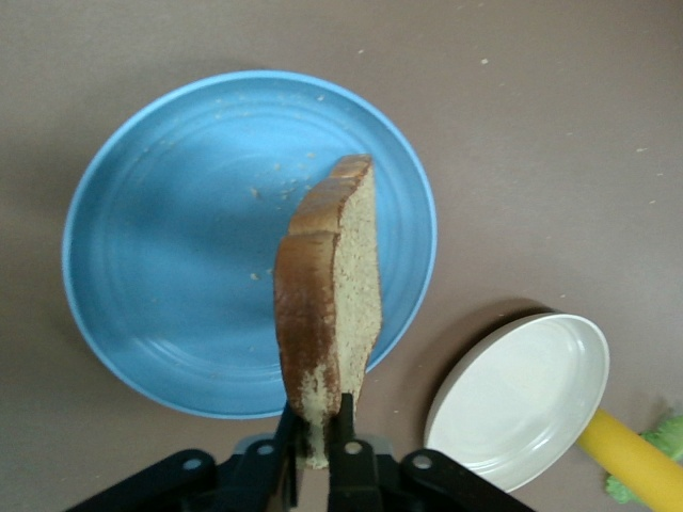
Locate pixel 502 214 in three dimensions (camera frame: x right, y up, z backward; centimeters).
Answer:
(11.8, 3.5, -31.1)

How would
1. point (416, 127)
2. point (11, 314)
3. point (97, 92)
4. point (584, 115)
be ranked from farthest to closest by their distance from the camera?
point (584, 115), point (416, 127), point (11, 314), point (97, 92)

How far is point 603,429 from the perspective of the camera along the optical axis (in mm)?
445

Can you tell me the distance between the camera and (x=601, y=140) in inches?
12.64

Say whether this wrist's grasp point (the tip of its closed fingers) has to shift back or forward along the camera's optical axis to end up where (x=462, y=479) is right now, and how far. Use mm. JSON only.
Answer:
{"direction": "back", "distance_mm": 63}

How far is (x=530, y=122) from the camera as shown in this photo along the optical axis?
28.9 cm

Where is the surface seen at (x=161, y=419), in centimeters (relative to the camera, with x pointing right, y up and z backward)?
(-11.9, -10.3, -26.7)

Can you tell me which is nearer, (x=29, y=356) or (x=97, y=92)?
(x=97, y=92)

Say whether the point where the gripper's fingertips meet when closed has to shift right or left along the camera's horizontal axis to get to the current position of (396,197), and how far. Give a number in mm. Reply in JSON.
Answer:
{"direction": "right", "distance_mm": 42}

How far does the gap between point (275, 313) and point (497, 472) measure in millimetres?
411

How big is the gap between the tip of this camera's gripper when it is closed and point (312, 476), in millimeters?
210

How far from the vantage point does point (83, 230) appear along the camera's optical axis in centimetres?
19.1

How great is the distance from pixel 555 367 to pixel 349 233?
1.128ft

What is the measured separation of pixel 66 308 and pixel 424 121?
0.762ft

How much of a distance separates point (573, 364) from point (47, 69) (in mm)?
467

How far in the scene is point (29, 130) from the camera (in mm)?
186

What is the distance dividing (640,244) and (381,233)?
0.288 meters

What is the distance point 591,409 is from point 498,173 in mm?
288

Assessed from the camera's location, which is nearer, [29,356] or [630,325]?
[29,356]

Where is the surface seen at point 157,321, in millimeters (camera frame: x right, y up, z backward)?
(-105, -34, -231)

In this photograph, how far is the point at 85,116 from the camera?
0.192 metres

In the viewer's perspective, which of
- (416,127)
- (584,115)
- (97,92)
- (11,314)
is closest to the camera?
(97,92)

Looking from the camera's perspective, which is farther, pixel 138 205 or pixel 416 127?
pixel 416 127

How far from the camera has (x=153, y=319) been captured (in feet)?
0.752

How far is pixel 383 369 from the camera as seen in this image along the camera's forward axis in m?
0.324

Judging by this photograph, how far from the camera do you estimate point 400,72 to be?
24.1 centimetres

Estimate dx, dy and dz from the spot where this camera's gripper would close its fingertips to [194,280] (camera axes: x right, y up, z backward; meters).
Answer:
(-0.074, 0.051, -0.067)
